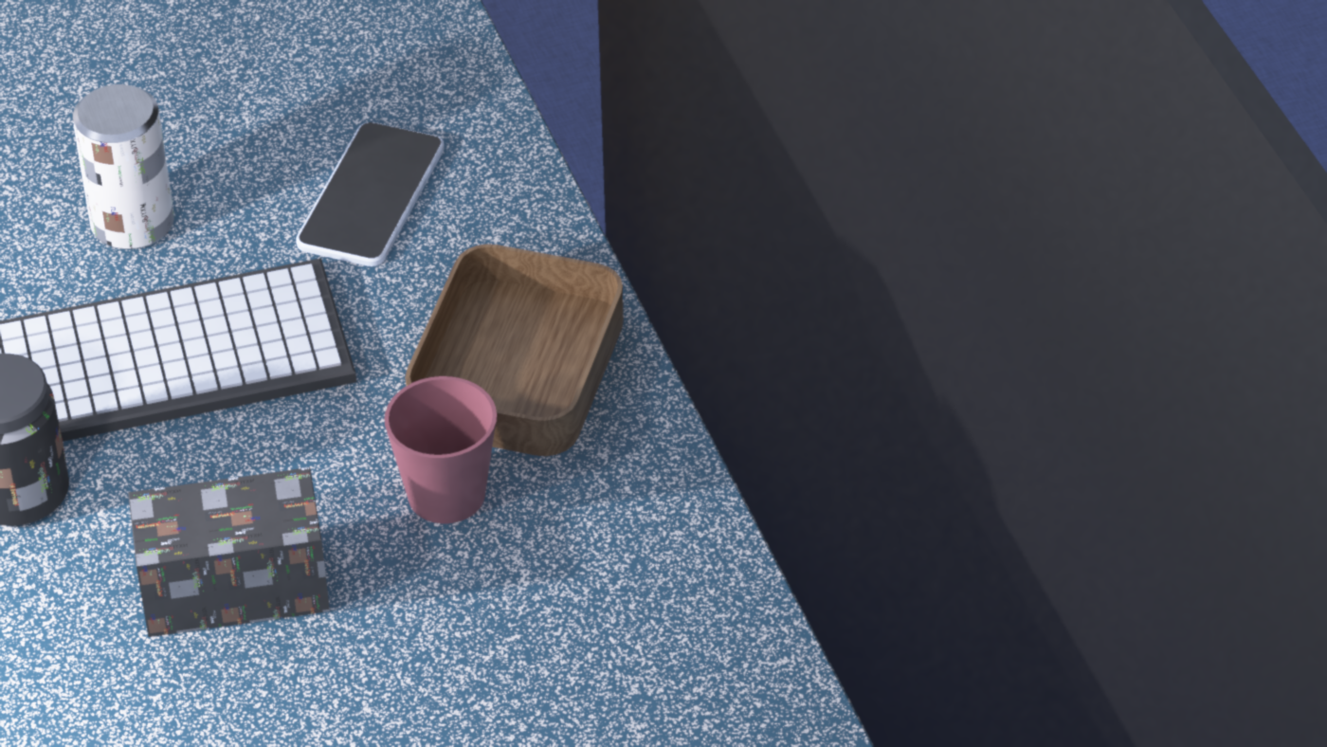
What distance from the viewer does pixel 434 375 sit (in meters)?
2.962

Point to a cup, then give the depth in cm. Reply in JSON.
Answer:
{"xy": [443, 446], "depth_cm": 288.4}

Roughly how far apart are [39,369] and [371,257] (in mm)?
330

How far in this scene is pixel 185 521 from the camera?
2760 millimetres

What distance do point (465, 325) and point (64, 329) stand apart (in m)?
0.307

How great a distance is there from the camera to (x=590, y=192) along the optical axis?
4.280 m

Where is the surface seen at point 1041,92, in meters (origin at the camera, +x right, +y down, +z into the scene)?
(0.256, -0.190, 2.638)

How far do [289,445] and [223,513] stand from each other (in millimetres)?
163

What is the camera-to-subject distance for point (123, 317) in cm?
299.5

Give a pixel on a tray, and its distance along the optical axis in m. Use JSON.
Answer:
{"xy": [525, 340], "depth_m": 2.986}

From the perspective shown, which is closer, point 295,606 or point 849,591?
point 295,606

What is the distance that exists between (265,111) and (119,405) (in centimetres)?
35.4

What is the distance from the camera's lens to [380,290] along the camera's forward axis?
303.1cm

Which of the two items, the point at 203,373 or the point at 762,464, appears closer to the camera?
the point at 203,373

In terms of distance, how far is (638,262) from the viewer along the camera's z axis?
3.849m

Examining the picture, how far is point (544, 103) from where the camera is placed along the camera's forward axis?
438.2cm

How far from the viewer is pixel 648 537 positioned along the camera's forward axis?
2.849m

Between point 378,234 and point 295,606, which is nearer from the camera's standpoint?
point 295,606

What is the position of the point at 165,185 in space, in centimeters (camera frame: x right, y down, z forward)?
(-39.0, -14.7, 304.5)
